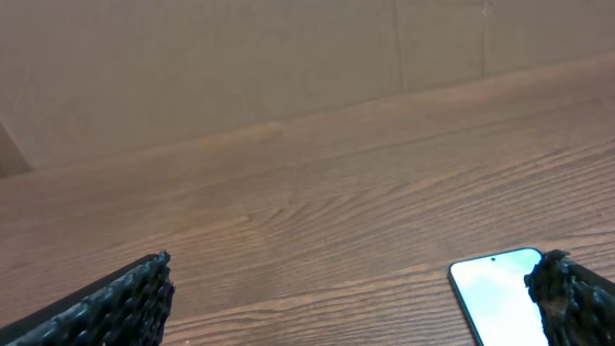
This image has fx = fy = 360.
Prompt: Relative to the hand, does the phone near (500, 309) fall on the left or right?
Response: Right, I think.

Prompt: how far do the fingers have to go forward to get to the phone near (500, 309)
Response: Roughly 10.6 centimeters ahead of the tips.

